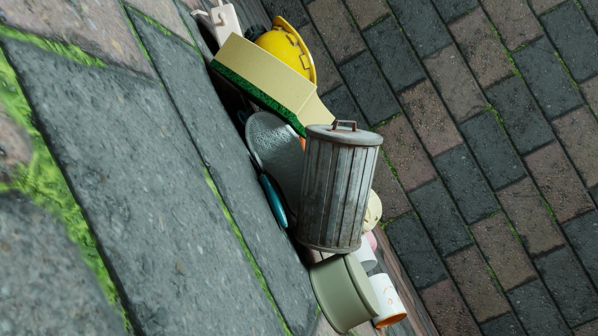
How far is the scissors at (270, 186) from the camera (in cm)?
73.0
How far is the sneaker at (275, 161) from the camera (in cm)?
81.6
